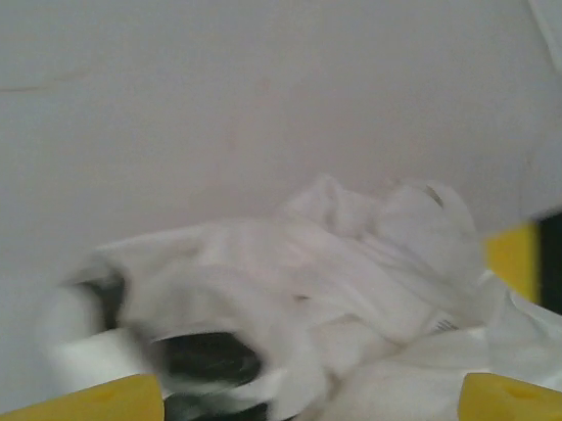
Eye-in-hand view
**Question:** Hit the small printed label at pixel x=441, y=325 sideways toward the nearest side edge of the frame. Which way is that, left or right?
**Answer:** Right

**Question:** If the gripper's shell got scuffed by the small printed label at pixel x=441, y=325, which side, left or right in the camera's view, would the scuff most likely be on?
**Answer:** Right

